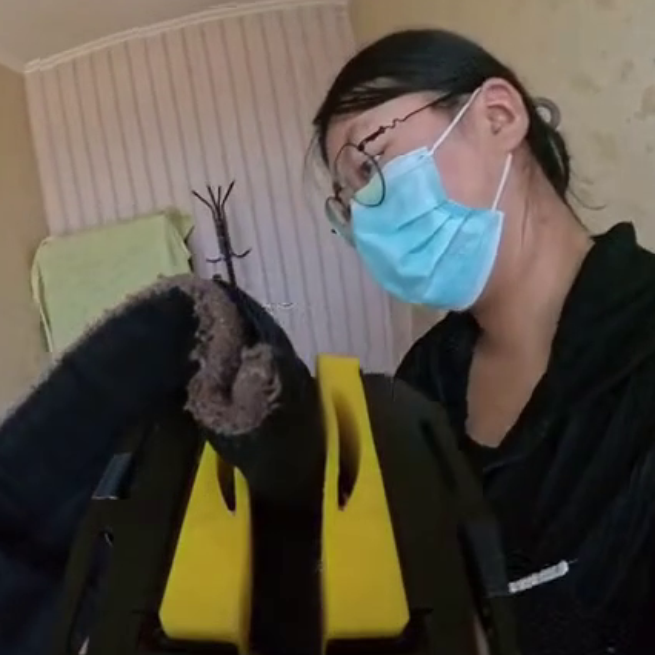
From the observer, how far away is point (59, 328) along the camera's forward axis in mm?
2472

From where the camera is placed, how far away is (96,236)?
2494mm

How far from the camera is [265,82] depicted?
283.6cm

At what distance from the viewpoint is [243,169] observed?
9.510 ft

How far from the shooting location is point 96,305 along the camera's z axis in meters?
2.474

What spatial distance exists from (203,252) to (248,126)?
3.133 ft

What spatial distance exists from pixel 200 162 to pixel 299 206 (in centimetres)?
75.6

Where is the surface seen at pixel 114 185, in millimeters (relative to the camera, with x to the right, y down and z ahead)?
(-1472, -1027, 2752)

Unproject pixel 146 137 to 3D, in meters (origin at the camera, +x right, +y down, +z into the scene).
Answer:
(-1.236, -1.357, 2.743)

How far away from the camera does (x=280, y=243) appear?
3.014 meters

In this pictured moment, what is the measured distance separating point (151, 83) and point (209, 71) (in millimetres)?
424

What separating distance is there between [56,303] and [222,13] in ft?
7.853

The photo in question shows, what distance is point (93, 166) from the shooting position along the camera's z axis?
2702 millimetres

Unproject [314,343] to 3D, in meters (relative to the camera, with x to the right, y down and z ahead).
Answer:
(-0.092, 0.113, 3.093)

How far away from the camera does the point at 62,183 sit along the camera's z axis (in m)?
2.678

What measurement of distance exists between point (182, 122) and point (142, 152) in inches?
13.86

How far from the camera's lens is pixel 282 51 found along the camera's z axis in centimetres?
282.1
